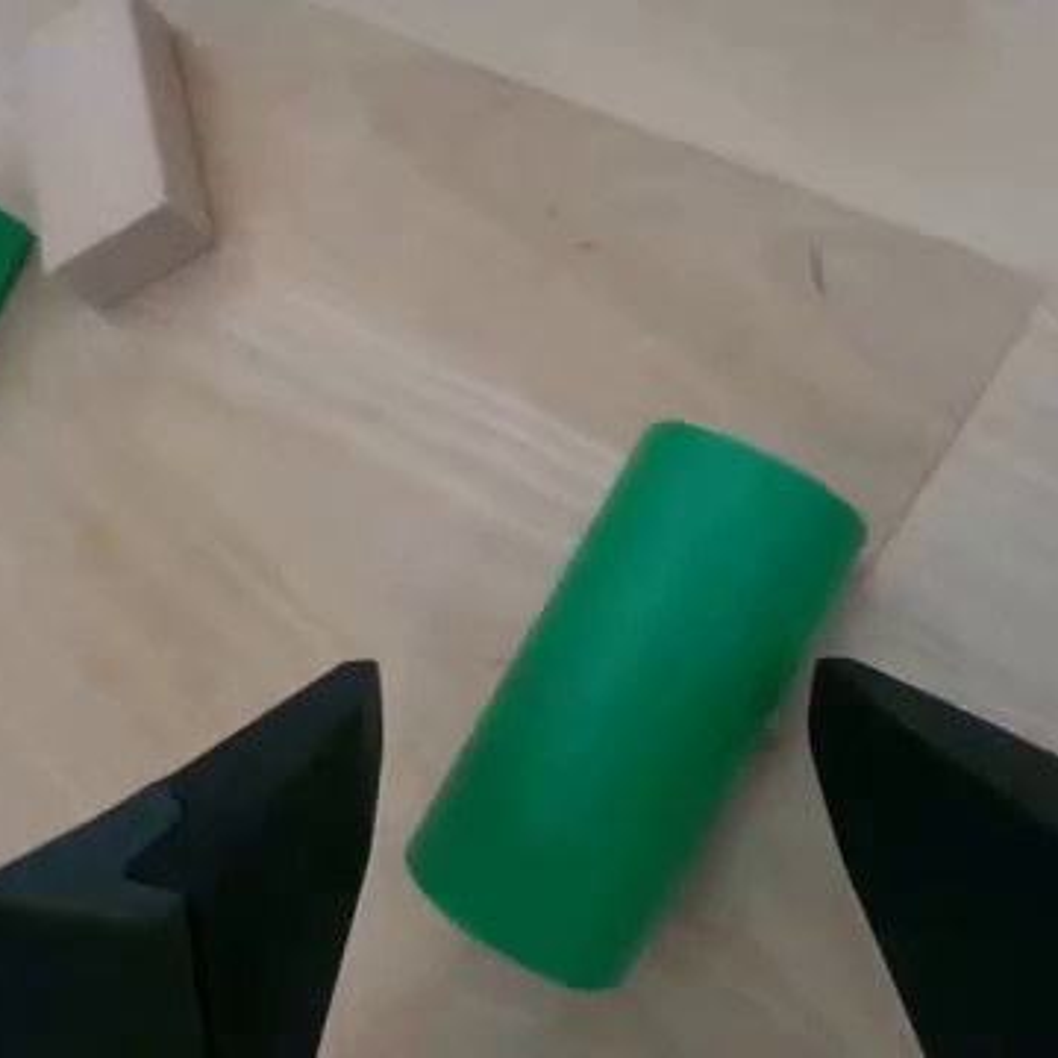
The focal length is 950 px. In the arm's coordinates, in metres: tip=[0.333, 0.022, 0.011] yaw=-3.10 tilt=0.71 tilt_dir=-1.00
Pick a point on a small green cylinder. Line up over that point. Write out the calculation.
Small green cylinder: at (642, 697)
Spot straight below the gripper: (591, 693)
Gap right in the picture ≈ 0.008 m
Gap up in the picture ≈ -0.001 m
Picture right, in the arm's axes = (cos(yaw), sin(yaw)) = (cos(-3.10), sin(-3.10)) = (-0.999, -0.042)
Picture up, in the arm's axes = (-sin(yaw), cos(yaw)) = (0.042, -0.999)
Move = gap right * picture right + gap up * picture up = 0.008 * (-0.999, -0.042) + (-0.001) * (0.042, -0.999) = (-0.008, 0.001) m
Goal = tip + move = (0.333, 0.022) + (-0.008, 0.001) = (0.325, 0.023) m
Distance to move = sqrt((-0.008)^2 + 0.001^2) = 0.008 m
Lined up to begin with (within 0.02 m)? 0.008 < 0.02, so yes
